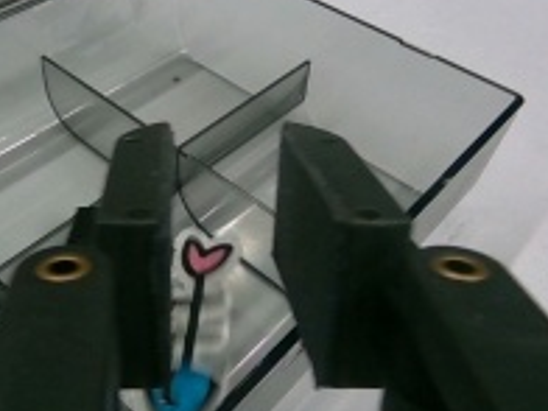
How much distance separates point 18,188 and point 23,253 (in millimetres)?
47

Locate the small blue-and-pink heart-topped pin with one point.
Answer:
[191,331]

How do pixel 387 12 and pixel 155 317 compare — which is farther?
pixel 387 12

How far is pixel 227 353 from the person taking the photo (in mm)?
147

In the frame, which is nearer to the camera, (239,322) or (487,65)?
(239,322)

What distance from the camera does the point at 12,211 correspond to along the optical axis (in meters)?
0.167

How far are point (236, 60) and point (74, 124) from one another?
6.2 centimetres

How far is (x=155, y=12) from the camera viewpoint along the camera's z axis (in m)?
0.211

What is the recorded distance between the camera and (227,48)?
21.3 centimetres

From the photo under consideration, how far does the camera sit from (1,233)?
161 millimetres

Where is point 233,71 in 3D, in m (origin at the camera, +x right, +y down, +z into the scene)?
(-0.015, -0.048, 0.217)

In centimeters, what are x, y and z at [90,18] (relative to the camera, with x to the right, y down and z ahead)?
(-6.0, -6.1, 19.1)

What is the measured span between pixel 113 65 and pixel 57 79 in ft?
0.109

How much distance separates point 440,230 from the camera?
189 millimetres

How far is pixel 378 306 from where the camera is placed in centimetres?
8.5

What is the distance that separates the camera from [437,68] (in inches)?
6.65

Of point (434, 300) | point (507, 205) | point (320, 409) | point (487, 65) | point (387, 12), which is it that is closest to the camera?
point (434, 300)

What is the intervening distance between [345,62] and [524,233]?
2.91 inches
